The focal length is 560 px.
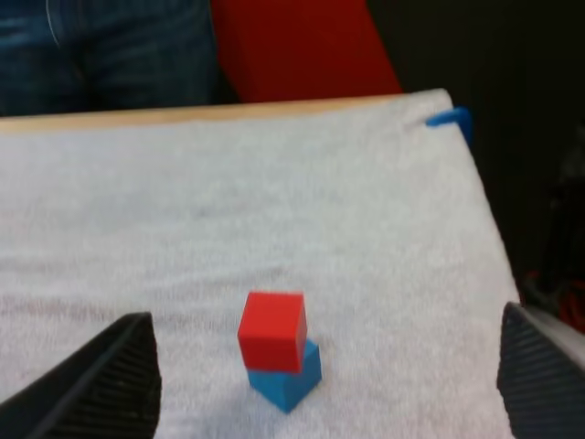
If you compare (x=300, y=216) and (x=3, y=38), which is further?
(x=3, y=38)

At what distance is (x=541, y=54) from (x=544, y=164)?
0.743 ft

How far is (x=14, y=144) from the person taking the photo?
735 millimetres

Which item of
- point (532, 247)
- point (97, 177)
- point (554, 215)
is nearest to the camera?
point (97, 177)

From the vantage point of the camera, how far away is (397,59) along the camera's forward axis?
40.32 inches

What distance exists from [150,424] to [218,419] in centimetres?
32.5

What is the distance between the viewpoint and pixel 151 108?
33.25 inches

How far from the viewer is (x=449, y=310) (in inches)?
18.42

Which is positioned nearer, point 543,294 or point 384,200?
point 384,200

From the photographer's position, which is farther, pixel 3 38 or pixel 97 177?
pixel 3 38

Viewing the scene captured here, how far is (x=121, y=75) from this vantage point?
809 millimetres

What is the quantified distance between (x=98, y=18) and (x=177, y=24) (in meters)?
0.105

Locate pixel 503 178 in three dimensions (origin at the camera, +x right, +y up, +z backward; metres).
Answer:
(0.413, 0.100, -1.133)

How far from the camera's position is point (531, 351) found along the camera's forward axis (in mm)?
101

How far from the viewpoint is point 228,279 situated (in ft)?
1.691

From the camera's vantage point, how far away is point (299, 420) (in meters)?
0.402

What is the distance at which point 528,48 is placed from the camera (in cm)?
96.7

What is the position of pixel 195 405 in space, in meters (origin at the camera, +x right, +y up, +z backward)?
(-0.078, -0.133, -0.417)

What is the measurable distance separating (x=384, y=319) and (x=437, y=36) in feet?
2.226

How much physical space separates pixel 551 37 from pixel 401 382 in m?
0.776

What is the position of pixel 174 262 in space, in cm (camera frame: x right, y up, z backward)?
(-12.1, -3.4, -53.8)

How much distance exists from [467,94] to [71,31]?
2.218 feet

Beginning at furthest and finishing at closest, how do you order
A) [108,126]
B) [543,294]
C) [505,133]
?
[505,133] → [543,294] → [108,126]
